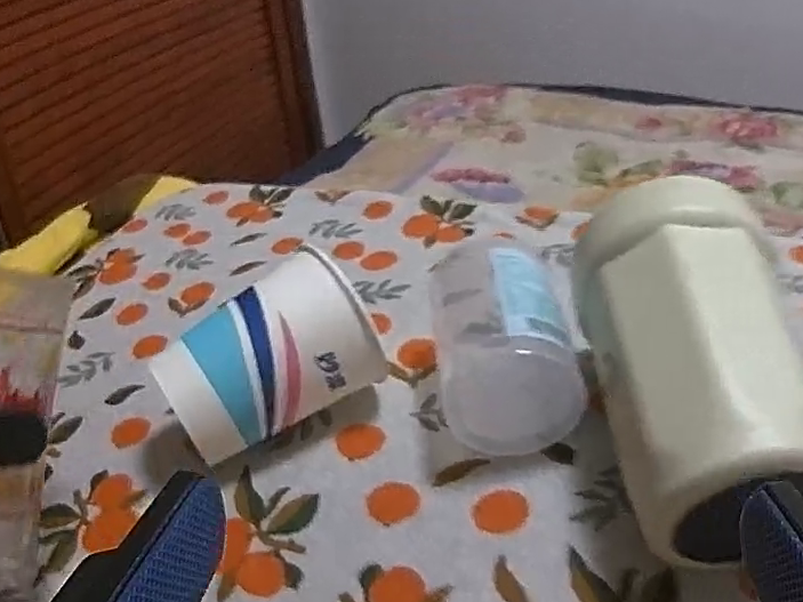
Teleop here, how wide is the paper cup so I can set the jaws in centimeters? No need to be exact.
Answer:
about 6 cm
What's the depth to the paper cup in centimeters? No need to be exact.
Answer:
about 26 cm
